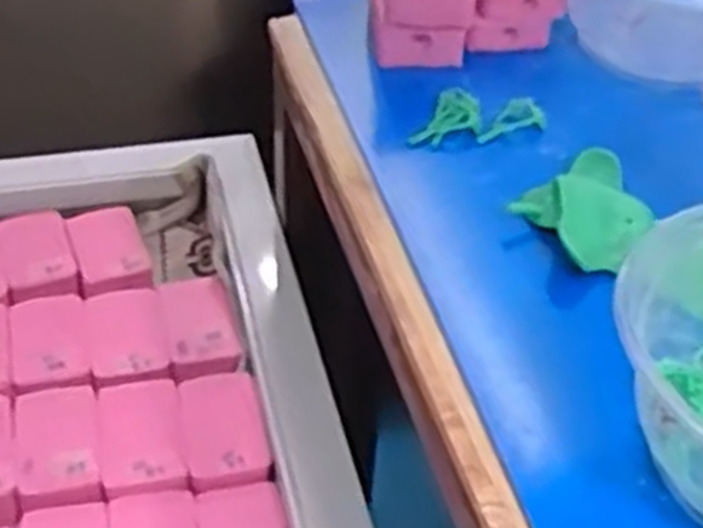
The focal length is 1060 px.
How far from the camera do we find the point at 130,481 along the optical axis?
1.847 feet

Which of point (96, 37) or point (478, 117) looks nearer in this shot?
point (478, 117)

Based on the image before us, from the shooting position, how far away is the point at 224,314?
653mm

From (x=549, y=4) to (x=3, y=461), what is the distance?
0.38 metres

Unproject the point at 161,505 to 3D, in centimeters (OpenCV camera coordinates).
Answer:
(-10.0, 12.8, 55.9)

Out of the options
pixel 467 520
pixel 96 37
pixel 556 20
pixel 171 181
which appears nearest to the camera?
pixel 467 520

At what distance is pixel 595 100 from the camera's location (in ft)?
1.84

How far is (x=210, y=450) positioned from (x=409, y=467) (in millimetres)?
581

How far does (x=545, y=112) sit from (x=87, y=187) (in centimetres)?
33.8

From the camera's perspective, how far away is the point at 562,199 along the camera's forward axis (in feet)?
1.51

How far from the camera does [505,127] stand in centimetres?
52.2

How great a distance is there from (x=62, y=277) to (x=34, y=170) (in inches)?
4.03

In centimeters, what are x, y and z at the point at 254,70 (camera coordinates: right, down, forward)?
(-8.6, -17.0, 92.8)

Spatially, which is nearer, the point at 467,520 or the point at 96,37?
the point at 467,520

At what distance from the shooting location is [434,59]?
22.53 inches

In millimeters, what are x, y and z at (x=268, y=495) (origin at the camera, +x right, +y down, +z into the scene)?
(-45, 124, 571)

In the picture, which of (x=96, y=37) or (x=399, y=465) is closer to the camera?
(x=96, y=37)

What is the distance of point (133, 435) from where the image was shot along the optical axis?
580 mm

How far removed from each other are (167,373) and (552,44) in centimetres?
28.8

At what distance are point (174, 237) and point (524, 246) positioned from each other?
13.64 inches

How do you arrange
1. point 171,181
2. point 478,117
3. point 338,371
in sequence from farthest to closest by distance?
point 338,371, point 171,181, point 478,117

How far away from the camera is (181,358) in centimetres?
63.2

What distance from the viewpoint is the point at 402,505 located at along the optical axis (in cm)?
110.1
